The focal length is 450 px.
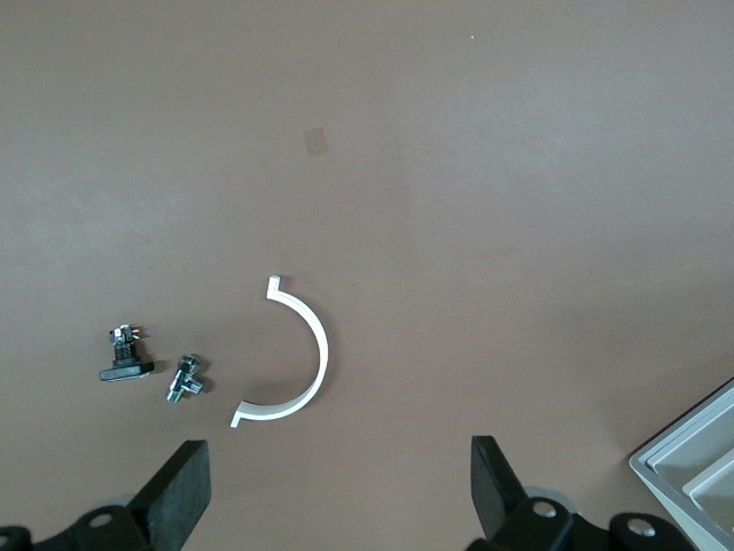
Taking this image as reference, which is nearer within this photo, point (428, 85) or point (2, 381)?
point (428, 85)

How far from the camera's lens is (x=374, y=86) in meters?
0.512

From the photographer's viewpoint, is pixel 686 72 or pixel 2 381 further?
pixel 2 381

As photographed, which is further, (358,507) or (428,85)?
(358,507)

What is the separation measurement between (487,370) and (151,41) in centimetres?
55.6

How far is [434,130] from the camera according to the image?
0.519m

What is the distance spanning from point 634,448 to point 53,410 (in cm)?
74.9

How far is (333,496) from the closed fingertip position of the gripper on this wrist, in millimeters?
471

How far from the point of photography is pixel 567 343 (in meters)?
0.553

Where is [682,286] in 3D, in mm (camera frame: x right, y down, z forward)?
(385, 7, 543)

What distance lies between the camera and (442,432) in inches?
22.34

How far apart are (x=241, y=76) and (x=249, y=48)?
3.2cm

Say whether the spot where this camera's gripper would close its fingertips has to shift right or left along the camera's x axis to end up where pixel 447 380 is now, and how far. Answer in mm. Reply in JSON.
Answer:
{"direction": "right", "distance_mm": 107}

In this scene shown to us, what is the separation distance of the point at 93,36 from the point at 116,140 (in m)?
0.117

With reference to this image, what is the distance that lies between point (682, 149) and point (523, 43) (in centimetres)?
22.8

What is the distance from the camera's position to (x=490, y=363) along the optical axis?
55.6 centimetres

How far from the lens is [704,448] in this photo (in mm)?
538

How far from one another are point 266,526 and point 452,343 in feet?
1.131

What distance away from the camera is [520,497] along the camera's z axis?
0.115 meters

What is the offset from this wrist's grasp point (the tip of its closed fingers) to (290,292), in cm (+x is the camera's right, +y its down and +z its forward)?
(-8.7, -4.8, 37.9)

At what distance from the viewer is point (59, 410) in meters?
0.561

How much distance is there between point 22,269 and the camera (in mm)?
538

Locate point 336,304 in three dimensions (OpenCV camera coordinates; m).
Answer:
(-0.042, 0.030, 0.546)

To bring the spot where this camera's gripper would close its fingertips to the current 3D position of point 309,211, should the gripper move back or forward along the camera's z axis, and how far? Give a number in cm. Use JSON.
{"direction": "forward", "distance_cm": 36.6}

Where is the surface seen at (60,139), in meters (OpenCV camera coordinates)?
(-0.365, -0.166, 0.518)
